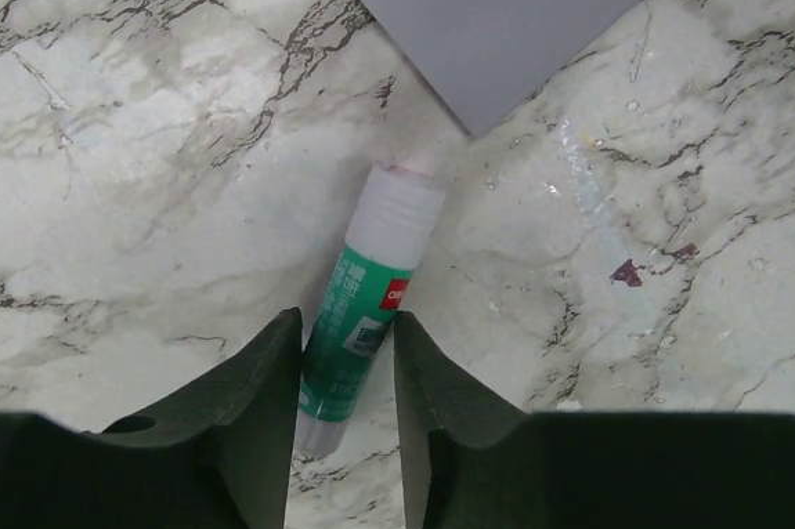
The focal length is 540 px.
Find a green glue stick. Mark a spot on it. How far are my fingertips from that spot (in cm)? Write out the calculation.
Where the fingertips would meet: at (347, 324), depth ≈ 14.9 cm
Green glue stick: at (400, 203), depth ≈ 12.7 cm
Forward = object depth − fingertip depth = 12.7 − 14.9 = -2.2 cm
Right of the fingertips ≈ 1.3 cm
Down from the fingertips ≈ -3.1 cm
Distance = √(forward² + right² + down²) = √((-2.2)² + 1.3² + (-3.1)²) = 4.0 cm
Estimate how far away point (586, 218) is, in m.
0.149
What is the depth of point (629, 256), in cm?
15.3
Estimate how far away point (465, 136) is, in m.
0.141
